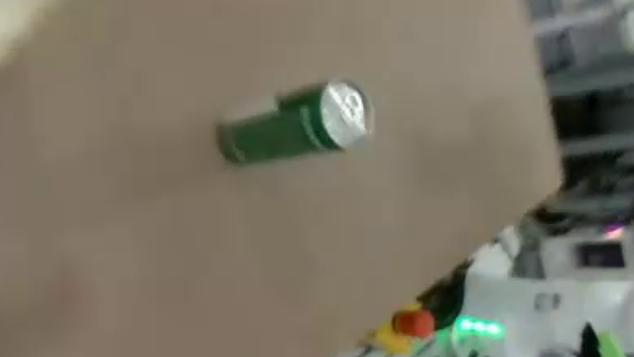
Q1. How broad is the green can at column 328, row 117? Answer in cm. Tell me briefly.
A1. Somewhere near 4.6 cm.

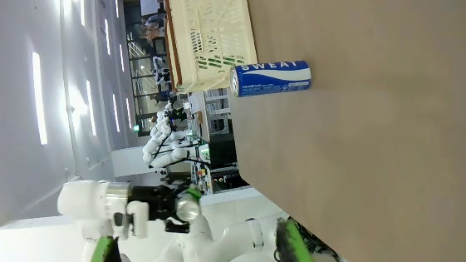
Q2. How broad is the can at column 261, row 78? Answer in cm. Tell me briefly.
A2. Somewhere near 4.8 cm.

